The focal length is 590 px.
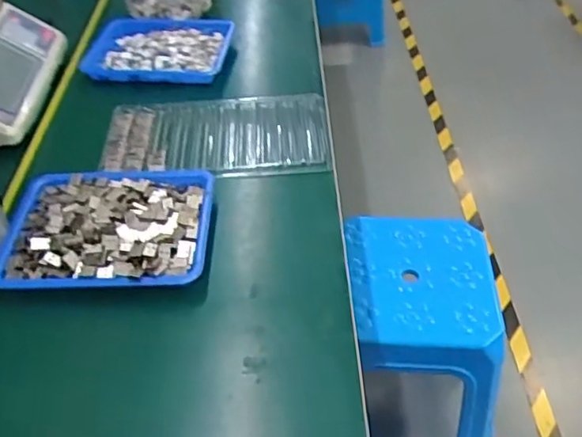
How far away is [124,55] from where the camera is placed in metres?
0.946

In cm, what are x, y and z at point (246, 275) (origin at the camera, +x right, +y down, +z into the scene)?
(-4.7, 5.9, 61.6)

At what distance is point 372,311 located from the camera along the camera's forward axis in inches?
36.95

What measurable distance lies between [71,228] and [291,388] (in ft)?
0.976

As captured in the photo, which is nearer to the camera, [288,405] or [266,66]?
[288,405]

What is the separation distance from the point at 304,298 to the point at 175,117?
375mm

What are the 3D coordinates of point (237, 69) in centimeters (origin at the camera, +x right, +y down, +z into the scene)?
(-9.2, -25.8, 102.2)

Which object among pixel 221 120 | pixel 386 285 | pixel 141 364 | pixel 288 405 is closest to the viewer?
pixel 288 405

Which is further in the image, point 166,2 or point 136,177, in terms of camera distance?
point 166,2

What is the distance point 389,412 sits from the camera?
4.016ft

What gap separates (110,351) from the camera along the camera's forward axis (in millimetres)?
553

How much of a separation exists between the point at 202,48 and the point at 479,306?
0.611m

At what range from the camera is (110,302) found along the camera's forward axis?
579mm

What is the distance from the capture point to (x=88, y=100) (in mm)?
888

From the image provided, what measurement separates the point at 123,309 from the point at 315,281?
0.637 feet

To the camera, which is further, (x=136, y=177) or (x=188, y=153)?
(x=188, y=153)

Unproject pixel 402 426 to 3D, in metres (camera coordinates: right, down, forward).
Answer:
(0.230, 0.430, 1.224)

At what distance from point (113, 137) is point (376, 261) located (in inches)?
19.00

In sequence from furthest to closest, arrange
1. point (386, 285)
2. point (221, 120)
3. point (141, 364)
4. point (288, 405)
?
point (386, 285) → point (221, 120) → point (141, 364) → point (288, 405)

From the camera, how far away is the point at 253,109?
849 millimetres

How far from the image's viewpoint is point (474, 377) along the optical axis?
918 millimetres

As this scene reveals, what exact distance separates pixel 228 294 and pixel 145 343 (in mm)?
93

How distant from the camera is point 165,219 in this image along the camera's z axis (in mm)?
648
